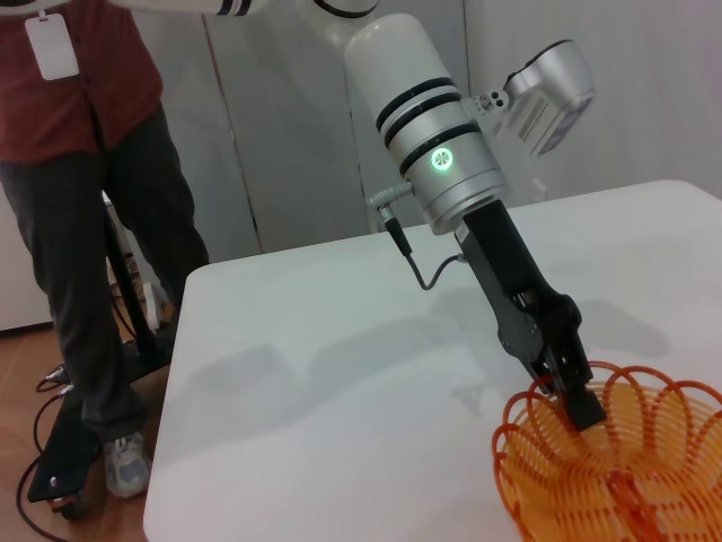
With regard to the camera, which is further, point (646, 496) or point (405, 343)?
point (405, 343)

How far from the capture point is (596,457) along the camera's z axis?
1.368 ft

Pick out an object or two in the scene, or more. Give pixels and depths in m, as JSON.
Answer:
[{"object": "basket", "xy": [615, 474], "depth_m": 0.408}, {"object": "person", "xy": [90, 171], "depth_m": 1.370}]

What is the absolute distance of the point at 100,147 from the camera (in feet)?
4.592

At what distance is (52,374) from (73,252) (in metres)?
0.921

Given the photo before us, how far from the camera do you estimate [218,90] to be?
203.7 cm

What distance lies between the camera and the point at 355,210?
2.249 metres

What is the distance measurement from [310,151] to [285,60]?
284 mm

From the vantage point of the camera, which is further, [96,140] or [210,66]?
[210,66]

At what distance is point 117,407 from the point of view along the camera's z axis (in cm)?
160.1

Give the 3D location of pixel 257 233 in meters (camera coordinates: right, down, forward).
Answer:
(-0.369, -0.134, 2.272)

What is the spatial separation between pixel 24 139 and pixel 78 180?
126mm

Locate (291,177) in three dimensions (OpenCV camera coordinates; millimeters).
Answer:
(-246, -306, 2184)

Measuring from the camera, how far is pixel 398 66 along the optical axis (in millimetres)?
437

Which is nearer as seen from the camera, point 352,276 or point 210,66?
point 352,276

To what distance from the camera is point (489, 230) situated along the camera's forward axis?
42.2 centimetres

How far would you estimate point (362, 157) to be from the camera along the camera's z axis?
2.150 metres

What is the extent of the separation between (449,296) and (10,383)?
2.003 meters
